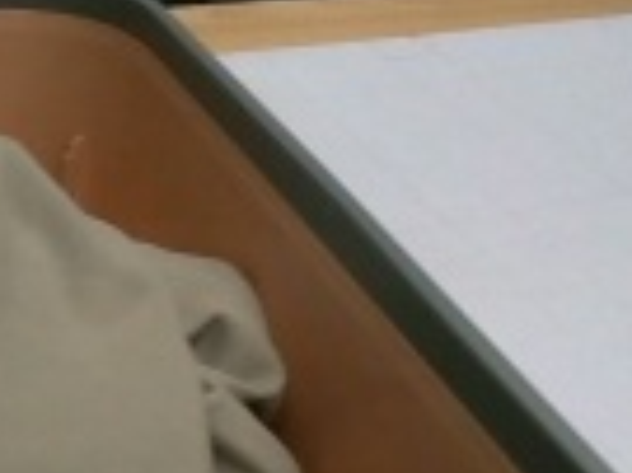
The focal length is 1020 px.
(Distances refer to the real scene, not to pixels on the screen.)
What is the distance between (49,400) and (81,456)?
0.044ft

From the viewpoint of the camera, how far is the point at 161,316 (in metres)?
0.205

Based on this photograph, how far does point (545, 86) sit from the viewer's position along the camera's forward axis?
0.514m

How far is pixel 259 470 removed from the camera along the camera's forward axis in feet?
0.655

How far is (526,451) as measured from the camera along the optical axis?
0.568 feet

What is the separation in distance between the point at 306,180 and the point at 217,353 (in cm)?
4.3

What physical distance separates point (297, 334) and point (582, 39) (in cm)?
38.6

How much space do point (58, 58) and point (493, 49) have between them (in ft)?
0.963

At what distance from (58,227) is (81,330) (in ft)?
0.100

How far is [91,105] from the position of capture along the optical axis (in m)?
0.306

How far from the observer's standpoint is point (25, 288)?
19.7cm

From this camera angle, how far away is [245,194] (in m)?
0.247

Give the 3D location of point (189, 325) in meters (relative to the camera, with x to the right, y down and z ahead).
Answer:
(-0.027, 0.019, 0.210)

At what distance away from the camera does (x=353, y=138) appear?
436mm

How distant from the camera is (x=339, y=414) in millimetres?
218

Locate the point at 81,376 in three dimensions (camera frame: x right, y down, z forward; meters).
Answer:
(-0.043, 0.026, 0.182)

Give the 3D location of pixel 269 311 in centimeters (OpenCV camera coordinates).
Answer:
(-1.2, 1.8, 24.1)
